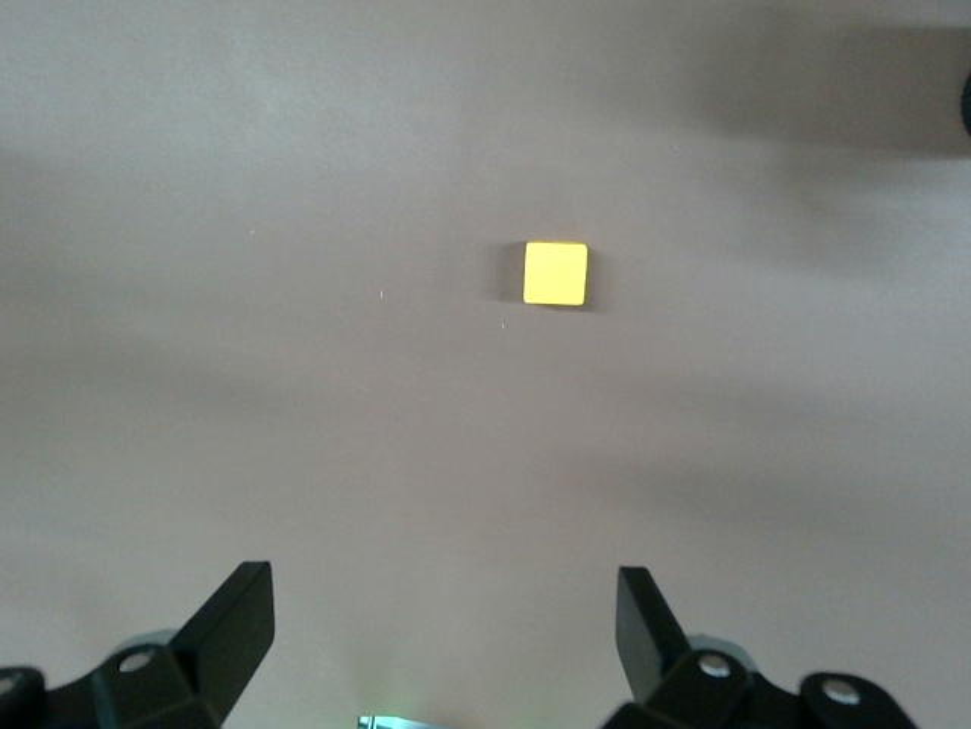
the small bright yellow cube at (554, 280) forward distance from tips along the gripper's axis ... 331 millimeters
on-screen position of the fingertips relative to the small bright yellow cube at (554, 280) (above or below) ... Below
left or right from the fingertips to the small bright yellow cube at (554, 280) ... Right
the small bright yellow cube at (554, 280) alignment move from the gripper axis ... 67 millimeters right, 93 millimeters up
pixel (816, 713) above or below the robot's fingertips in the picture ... Below
